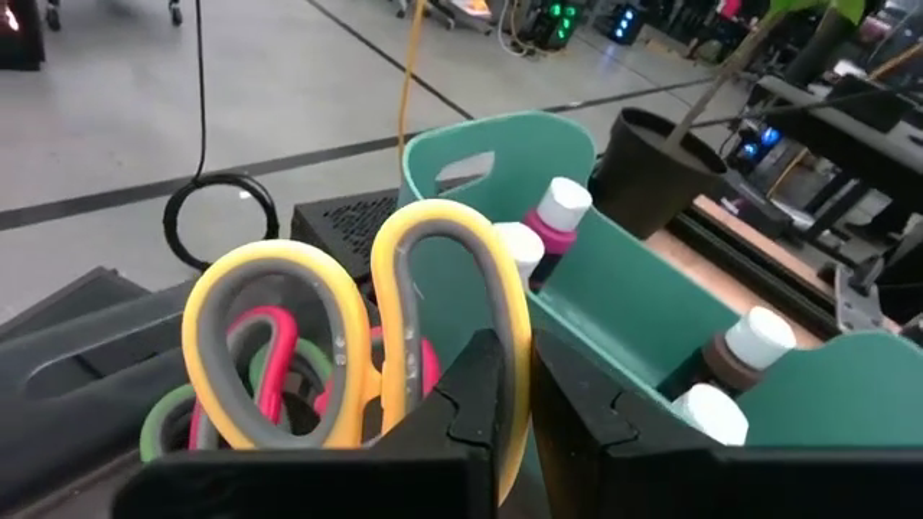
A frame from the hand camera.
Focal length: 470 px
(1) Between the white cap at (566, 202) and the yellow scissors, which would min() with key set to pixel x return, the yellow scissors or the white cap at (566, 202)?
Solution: the yellow scissors
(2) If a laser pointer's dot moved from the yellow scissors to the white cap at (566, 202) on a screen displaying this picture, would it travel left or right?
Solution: right
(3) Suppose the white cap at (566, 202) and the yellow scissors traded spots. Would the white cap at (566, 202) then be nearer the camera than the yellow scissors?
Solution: yes
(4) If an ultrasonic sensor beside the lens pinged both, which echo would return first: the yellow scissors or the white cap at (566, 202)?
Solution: the yellow scissors
